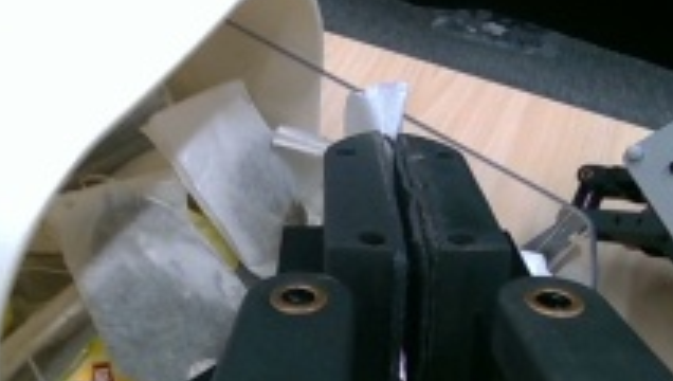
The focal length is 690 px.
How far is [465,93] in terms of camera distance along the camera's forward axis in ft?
1.47

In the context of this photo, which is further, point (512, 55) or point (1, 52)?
point (512, 55)

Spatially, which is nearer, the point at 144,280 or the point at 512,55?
the point at 144,280

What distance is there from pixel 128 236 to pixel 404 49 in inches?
53.54

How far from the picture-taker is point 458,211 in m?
0.09

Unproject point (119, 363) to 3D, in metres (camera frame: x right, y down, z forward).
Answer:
(-0.053, 0.042, 0.169)

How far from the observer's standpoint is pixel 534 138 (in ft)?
1.38

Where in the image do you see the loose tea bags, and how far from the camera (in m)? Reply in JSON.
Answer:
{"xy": [150, 271], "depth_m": 0.174}

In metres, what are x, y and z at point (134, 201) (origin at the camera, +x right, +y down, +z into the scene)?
(-0.053, 0.003, 0.182)

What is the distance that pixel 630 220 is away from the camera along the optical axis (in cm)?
30.8

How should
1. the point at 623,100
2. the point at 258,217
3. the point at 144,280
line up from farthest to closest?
the point at 623,100 → the point at 258,217 → the point at 144,280

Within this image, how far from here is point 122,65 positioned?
0.439 ft

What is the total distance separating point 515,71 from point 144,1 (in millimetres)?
1390

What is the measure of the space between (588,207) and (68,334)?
0.794ft

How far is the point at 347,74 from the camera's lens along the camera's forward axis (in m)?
0.46

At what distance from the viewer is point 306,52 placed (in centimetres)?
20.8

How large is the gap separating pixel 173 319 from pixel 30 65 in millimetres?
72

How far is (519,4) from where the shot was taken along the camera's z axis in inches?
58.15
